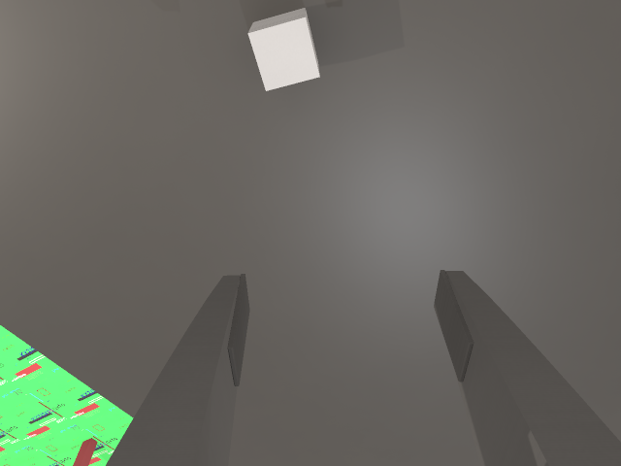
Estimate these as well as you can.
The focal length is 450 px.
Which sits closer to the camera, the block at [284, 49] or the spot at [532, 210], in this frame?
block at [284, 49]
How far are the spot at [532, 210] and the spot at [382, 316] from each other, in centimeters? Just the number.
12.2
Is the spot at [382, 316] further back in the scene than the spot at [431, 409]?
No.
